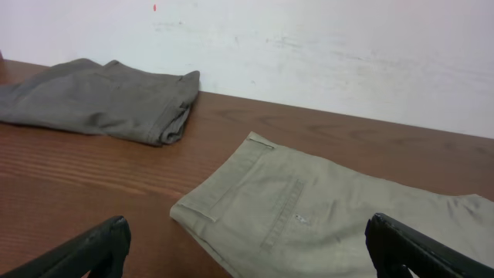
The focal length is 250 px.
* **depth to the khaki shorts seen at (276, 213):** 0.319 m
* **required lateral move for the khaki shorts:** right
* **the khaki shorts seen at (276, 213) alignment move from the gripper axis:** 0.036 m to the right / 0.152 m down
